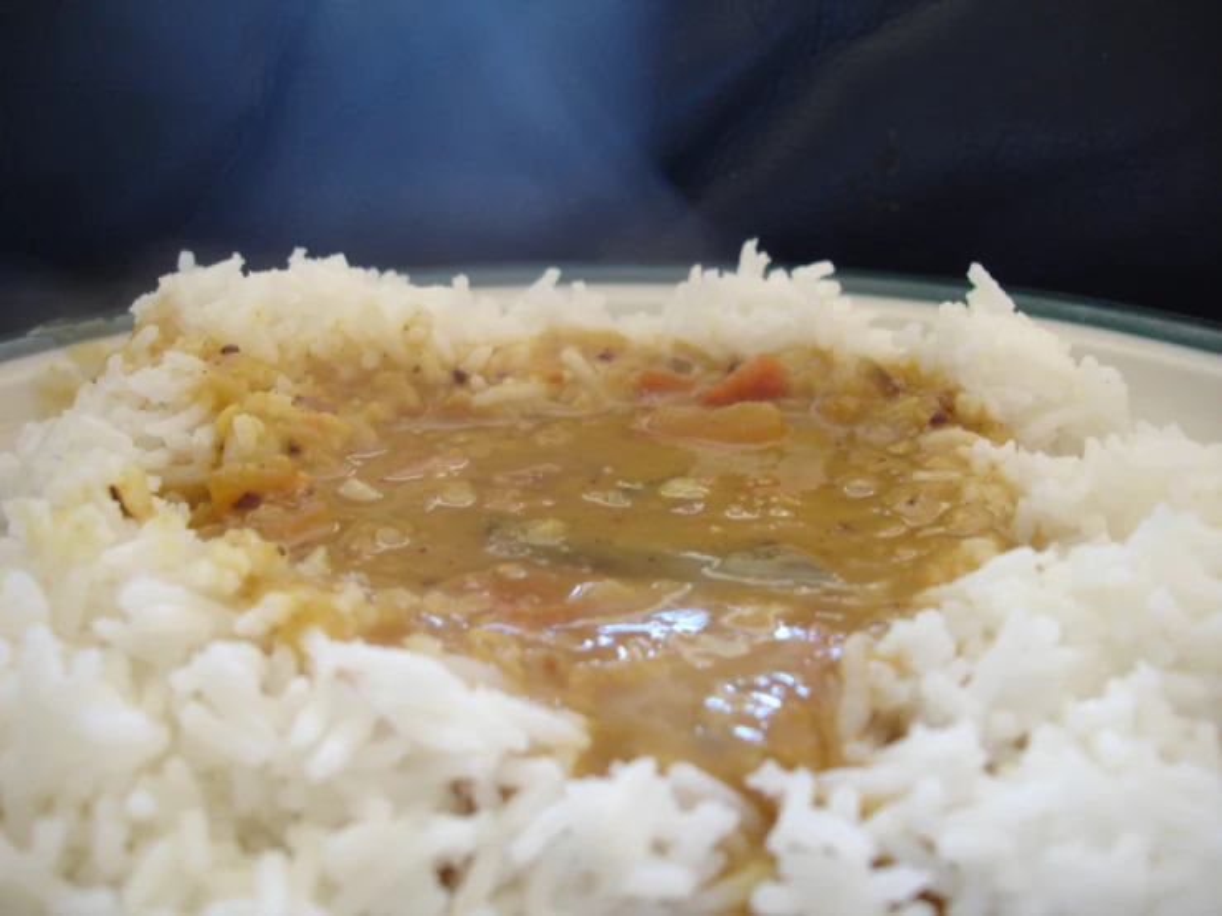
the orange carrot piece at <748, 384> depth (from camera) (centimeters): 26.0
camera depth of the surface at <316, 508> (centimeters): 22.1
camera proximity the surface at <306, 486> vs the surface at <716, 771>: surface at <716, 771>
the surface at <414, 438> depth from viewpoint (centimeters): 24.7
